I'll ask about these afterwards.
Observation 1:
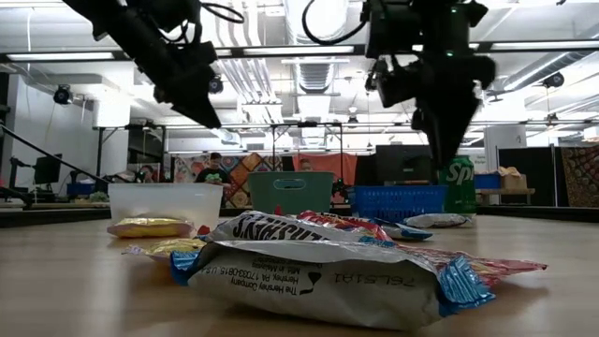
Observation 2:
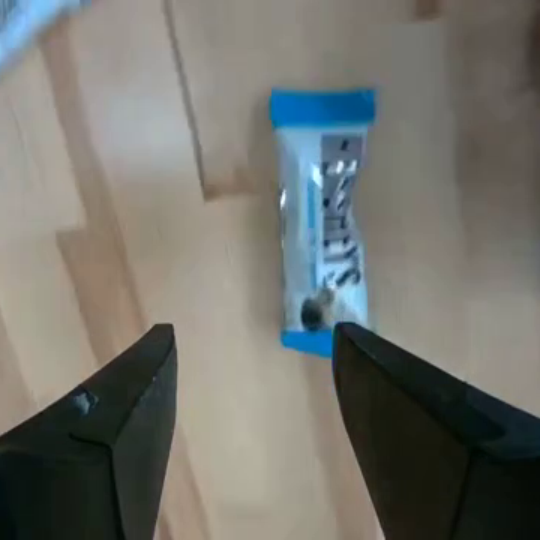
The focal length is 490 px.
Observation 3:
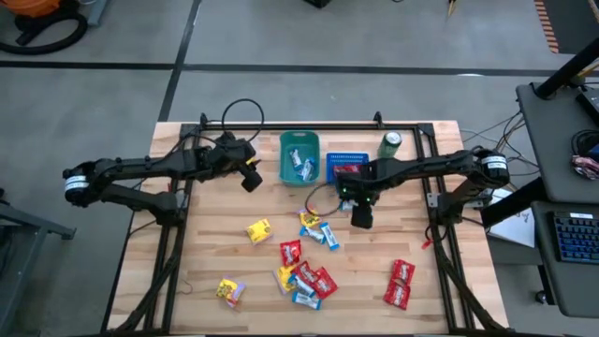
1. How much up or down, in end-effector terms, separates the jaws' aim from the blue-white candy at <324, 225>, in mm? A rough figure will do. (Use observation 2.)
13 mm up.
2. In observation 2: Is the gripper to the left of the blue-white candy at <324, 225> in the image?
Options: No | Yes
Yes
